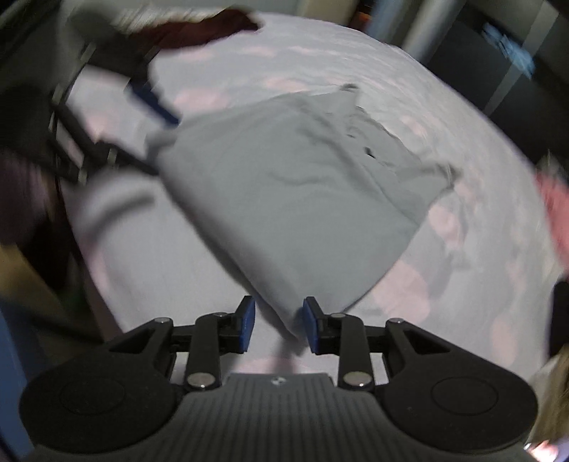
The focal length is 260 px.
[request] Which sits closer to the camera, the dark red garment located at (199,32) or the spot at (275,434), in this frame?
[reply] spot at (275,434)
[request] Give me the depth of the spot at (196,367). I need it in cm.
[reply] 6.0
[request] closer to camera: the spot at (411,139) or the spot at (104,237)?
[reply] spot at (104,237)
